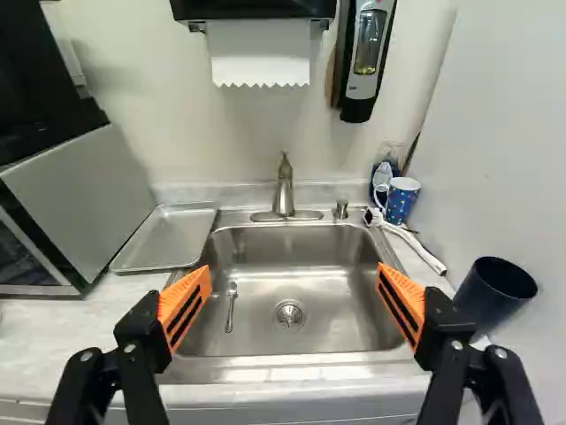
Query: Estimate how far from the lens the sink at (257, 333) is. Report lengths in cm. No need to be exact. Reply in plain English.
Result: Maybe 66cm.
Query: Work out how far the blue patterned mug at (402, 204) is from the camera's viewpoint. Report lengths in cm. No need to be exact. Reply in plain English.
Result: Its depth is about 67cm.
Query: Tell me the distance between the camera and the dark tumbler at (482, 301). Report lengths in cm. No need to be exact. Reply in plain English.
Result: Close to 35cm.
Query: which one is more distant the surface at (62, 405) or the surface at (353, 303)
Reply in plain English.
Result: The surface at (353, 303) lies farther out.
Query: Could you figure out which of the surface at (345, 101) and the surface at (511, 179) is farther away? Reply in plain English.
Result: The surface at (345, 101) sits farther back.
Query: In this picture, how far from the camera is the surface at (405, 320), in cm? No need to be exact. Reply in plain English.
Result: Roughly 14cm.
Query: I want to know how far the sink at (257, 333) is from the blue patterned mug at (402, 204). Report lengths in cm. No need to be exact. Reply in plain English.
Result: About 61cm.
